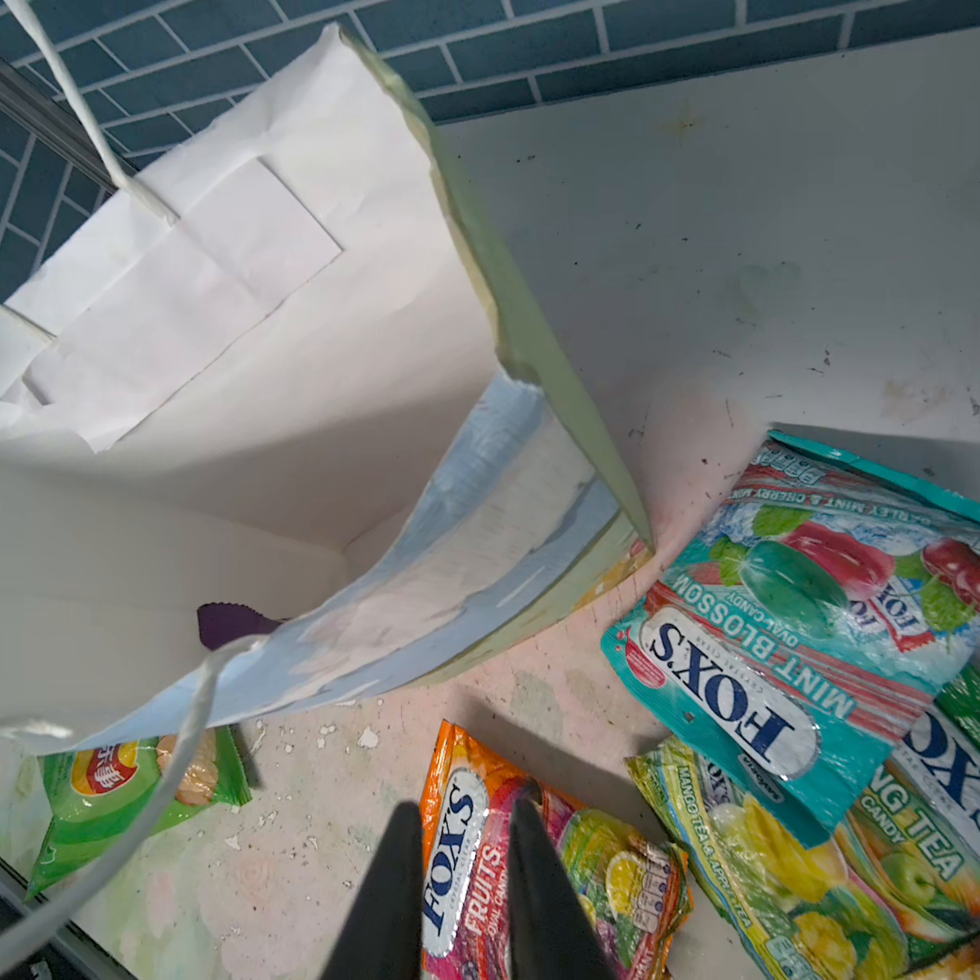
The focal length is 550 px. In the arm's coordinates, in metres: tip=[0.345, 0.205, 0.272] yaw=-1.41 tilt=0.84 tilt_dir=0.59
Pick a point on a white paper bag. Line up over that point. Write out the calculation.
White paper bag: pixel (297, 426)
Spot straight below the gripper: (638, 726)
Gap right in the image ≈ -0.131 m
Gap up in the image ≈ 0.134 m
Image right, in the arm's axes = (cos(yaw), sin(yaw)) = (cos(-1.41), sin(-1.41)) = (0.160, -0.987)
Image up, in the arm's axes = (-sin(yaw), cos(yaw)) = (0.987, 0.160)
Move = gap right × image right + gap up × image up = -0.131 × (0.160, -0.987) + 0.134 × (0.987, 0.160) = (0.111, 0.151) m
Target = tip + move = (0.345, 0.205) + (0.111, 0.151) = (0.456, 0.356) m
Distance to move = √(0.111² + 0.151²) = 0.187 m
Lined up to begin with (within 0.02 m)? 0.187 ≥ 0.02, so no
